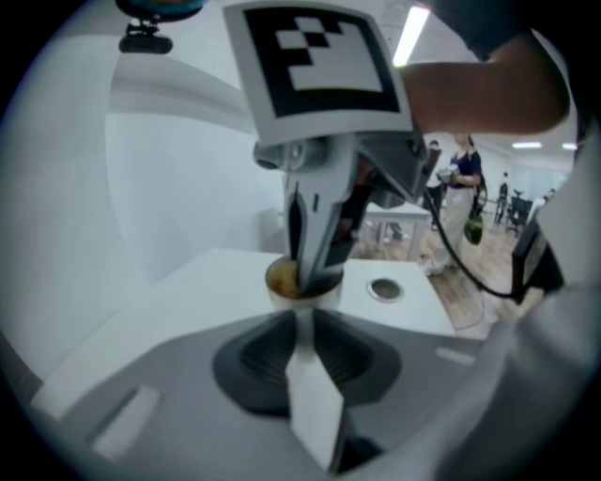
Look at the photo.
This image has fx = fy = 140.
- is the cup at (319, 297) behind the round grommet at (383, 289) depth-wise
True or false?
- false
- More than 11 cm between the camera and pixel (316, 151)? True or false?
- false
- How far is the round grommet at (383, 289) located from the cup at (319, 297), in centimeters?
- ~18.8 cm
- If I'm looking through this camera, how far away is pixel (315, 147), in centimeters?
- ~7.4 cm
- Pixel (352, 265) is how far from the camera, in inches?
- ~12.0 in
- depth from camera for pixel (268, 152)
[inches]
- ~4.0 in
